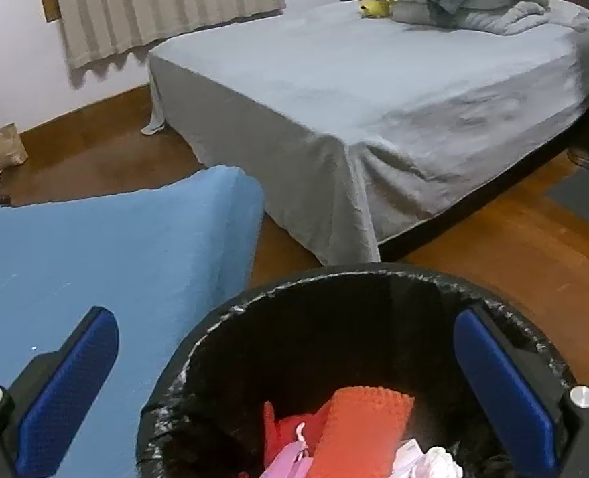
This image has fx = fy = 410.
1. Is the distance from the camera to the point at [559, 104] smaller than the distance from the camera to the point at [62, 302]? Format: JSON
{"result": false}
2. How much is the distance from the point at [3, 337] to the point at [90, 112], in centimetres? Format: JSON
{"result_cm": 228.6}
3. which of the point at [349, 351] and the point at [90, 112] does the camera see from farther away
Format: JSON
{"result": "point at [90, 112]"}
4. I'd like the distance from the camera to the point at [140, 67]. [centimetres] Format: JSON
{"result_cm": 231.7}
